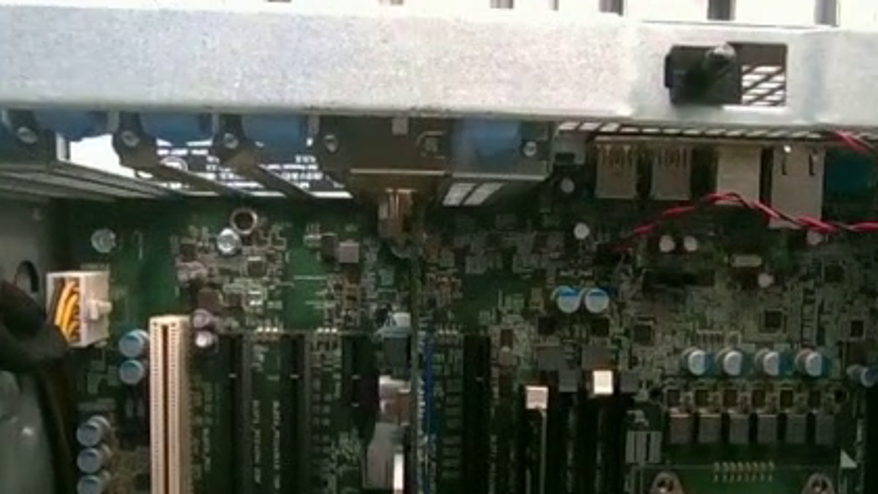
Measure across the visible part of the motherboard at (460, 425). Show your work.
Physical span ≈ 27.2 cm
Edges: (78, 442), (866, 408)
Apparent span = √((866 - 78)² + (442 - 408)²) = 789 px
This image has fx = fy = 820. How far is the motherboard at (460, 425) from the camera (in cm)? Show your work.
Depth = focal length · physical span / apparent span = 820 · 27.2 / 789 = 28.3 cm
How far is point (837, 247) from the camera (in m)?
0.285
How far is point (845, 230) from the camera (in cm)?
28.4
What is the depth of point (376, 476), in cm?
21.3
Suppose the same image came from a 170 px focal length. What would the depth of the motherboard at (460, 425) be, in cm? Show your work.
Depth = focal length · physical span / apparent span = 170 · 27.2 / 789 = 5.9 cm
